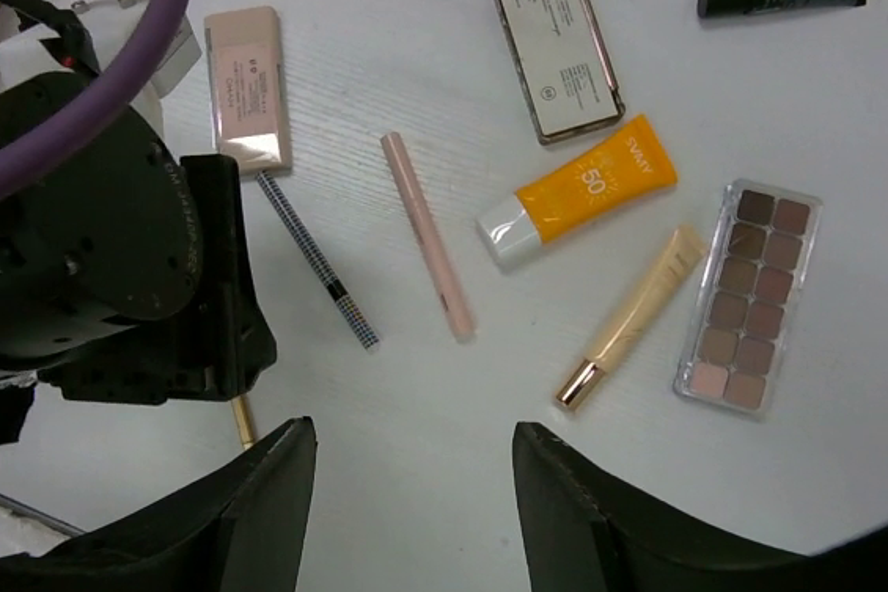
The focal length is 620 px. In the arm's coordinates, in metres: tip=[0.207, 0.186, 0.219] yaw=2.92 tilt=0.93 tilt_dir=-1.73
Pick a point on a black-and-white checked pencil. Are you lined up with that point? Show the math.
Black-and-white checked pencil: at (264, 178)
Spot straight below the gripper: (446, 408)
Error right in the image ≈ -0.110 m
Error up in the image ≈ 0.141 m
Image right, in the arm's axes = (cos(yaw), sin(yaw)) = (cos(2.92), sin(2.92)) = (-0.976, 0.220)
Image up, in the arm's axes = (-sin(yaw), cos(yaw)) = (-0.220, -0.976)
Move = error right × image right + error up × image up = -0.110 × (-0.976, 0.220) + 0.141 × (-0.220, -0.976) = (0.076, -0.162) m
Goal = tip + move = (0.207, 0.186) + (0.076, -0.162) = (0.283, 0.024) m
Distance to move = √(0.076² + (-0.162)²) = 0.179 m
Lined up (within 0.02 m)? 0.179 ≥ 0.02, so no
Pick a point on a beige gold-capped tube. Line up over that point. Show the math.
Beige gold-capped tube: at (687, 248)
Spot straight below the gripper: (446, 408)
Error right in the image ≈ 0.138 m
Error up in the image ≈ 0.089 m
Image right, in the arm's axes = (cos(yaw), sin(yaw)) = (cos(2.92), sin(2.92)) = (-0.976, 0.220)
Image up, in the arm's axes = (-sin(yaw), cos(yaw)) = (-0.220, -0.976)
Move = error right × image right + error up × image up = 0.138 × (-0.976, 0.220) + 0.089 × (-0.220, -0.976) = (-0.154, -0.057) m
Goal = tip + move = (0.207, 0.186) + (-0.154, -0.057) = (0.053, 0.129) m
Distance to move = √((-0.154)² + (-0.057)²) = 0.164 m
Lined up before the move (within 0.02 m)? 0.164 ≥ 0.02, so no
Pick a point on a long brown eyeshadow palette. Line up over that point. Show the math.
Long brown eyeshadow palette: at (750, 291)
Spot straight below the gripper: (446, 408)
Error right in the image ≈ 0.175 m
Error up in the image ≈ 0.066 m
Image right, in the arm's axes = (cos(yaw), sin(yaw)) = (cos(2.92), sin(2.92)) = (-0.976, 0.220)
Image up, in the arm's axes = (-sin(yaw), cos(yaw)) = (-0.220, -0.976)
Move = error right × image right + error up × image up = 0.175 × (-0.976, 0.220) + 0.066 × (-0.220, -0.976) = (-0.185, -0.026) m
Goal = tip + move = (0.207, 0.186) + (-0.185, -0.026) = (0.022, 0.160) m
Distance to move = √((-0.185)² + (-0.026)²) = 0.187 m
Lined up before the move (within 0.02 m)? 0.187 ≥ 0.02, so no
